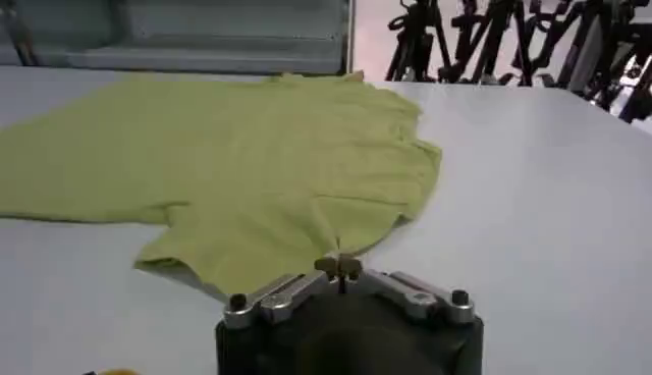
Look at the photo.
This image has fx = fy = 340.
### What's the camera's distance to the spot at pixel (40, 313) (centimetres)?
19.5

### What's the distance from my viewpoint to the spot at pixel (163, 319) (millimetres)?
193

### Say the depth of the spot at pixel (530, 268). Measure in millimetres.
231

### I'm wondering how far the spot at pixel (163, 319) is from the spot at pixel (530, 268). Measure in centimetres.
23.8

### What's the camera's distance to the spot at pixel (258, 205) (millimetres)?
286

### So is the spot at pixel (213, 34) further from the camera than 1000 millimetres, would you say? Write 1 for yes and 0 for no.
1

